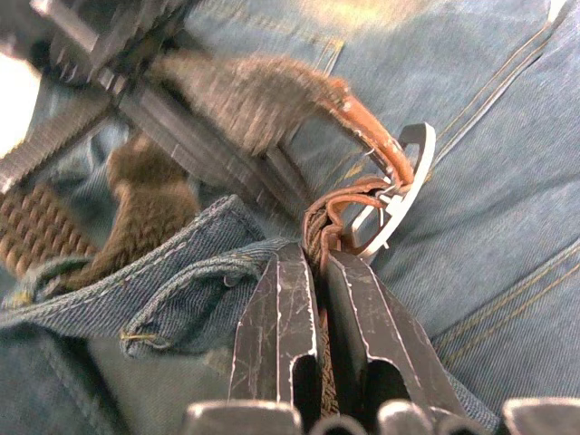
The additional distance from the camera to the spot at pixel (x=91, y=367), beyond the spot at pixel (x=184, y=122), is 2.5 cm.
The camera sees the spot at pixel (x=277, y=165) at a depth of 12.2 cm.
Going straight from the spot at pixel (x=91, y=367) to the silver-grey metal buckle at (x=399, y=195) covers 13.0 cm.
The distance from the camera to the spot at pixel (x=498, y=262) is 15.8 cm.
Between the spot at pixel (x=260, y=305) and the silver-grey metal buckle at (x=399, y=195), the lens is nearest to the spot at pixel (x=260, y=305).
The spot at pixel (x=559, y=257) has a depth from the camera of 15.8 cm.
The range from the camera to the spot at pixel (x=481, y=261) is 15.8 cm.
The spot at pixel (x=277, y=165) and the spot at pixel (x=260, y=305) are 6.3 cm apart.
